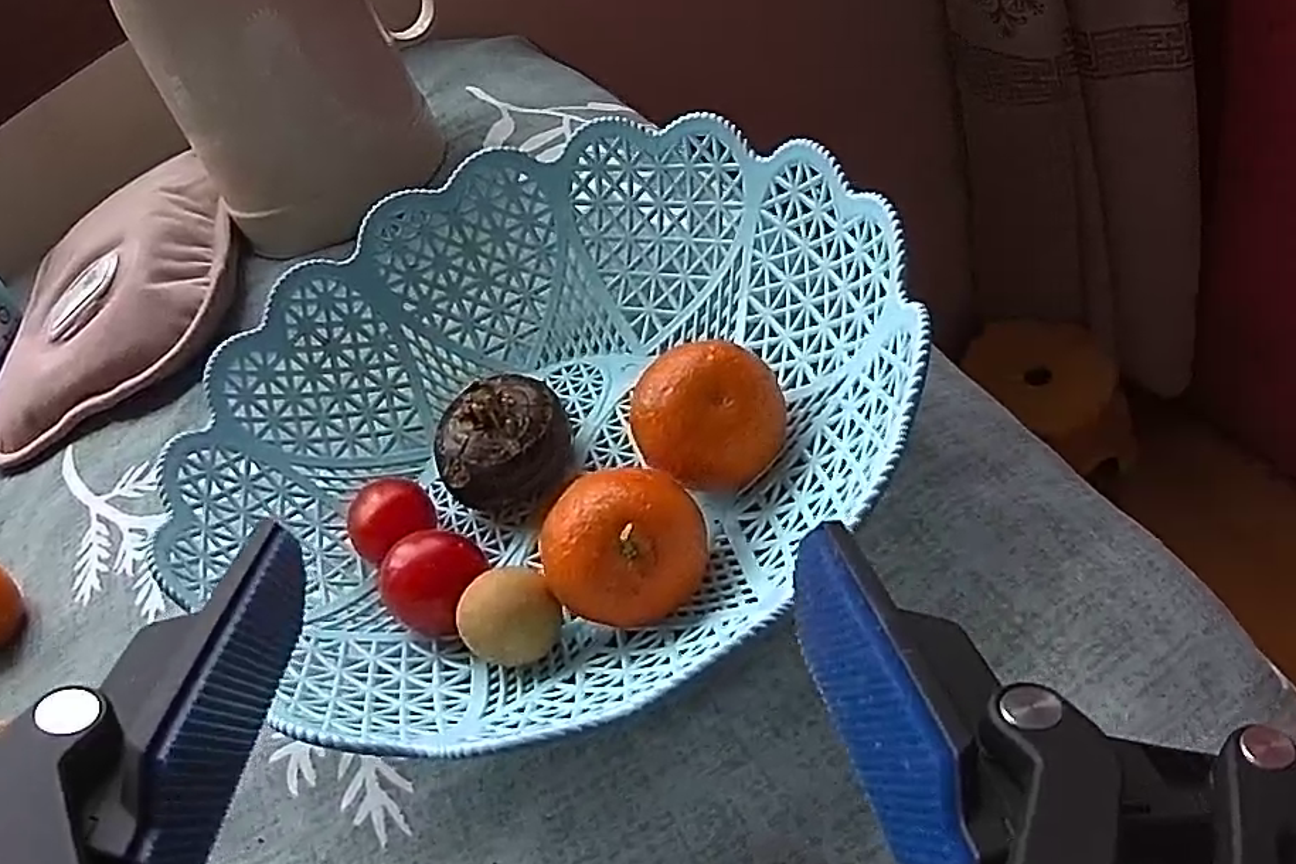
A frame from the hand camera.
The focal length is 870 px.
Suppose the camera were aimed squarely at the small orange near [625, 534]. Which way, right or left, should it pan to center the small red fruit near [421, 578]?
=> Left.
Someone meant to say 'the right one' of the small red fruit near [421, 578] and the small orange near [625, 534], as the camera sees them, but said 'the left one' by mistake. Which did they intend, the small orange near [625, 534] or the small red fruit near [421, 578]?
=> The small orange.
